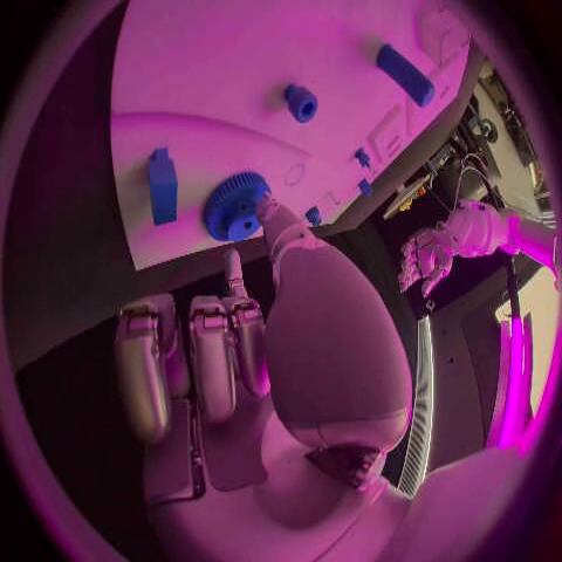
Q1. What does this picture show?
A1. A fisheye view under pink light shows a robot hand reaching toward blue plastic parts on a pale surface, with another robot hand off to the right.

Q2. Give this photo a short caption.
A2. Robot hand reaching for blue parts

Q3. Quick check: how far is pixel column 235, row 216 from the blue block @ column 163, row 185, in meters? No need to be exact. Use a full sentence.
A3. Pixel column 235, row 216 and the blue block @ column 163, row 185 are 0.06 metres apart.

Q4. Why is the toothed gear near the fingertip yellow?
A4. It isn't yellow; it's blue.

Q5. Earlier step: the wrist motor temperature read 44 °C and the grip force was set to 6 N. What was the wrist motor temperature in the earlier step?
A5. The wrist motor temperature was 44 °C.

